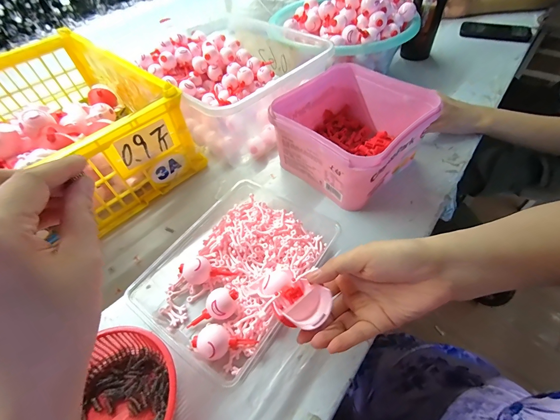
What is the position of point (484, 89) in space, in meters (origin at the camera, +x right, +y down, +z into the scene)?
(0.424, -0.249, 0.573)

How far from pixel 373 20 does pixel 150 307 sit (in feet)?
2.06

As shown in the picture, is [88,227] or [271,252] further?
[271,252]

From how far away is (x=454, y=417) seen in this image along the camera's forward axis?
33.7 cm

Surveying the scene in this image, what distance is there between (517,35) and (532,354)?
38.19 inches

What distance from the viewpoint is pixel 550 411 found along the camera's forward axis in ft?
0.72

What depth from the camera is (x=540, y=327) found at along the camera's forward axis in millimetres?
945

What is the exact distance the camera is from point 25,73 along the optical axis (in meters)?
0.59

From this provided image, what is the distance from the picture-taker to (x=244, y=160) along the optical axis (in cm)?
49.8

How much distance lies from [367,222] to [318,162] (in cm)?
11.6

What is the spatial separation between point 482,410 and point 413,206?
267mm

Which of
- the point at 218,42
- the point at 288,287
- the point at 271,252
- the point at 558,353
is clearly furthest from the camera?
the point at 558,353

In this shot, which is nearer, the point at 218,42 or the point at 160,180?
the point at 160,180

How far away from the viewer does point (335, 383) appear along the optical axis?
28.4 cm

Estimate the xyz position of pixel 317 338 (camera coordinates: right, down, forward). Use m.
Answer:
(0.032, 0.109, 0.236)

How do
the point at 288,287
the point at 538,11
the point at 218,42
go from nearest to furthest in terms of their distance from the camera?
the point at 288,287 < the point at 218,42 < the point at 538,11

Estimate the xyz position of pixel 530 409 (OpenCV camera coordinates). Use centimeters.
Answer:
(20.8, 16.6, 23.0)

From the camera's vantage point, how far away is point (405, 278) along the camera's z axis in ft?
0.77

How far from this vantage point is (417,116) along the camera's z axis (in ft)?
1.44

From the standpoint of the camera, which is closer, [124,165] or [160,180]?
[124,165]

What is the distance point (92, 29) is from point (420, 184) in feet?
4.47

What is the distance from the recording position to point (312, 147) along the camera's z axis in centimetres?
38.4

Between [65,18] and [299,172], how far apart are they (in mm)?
1210
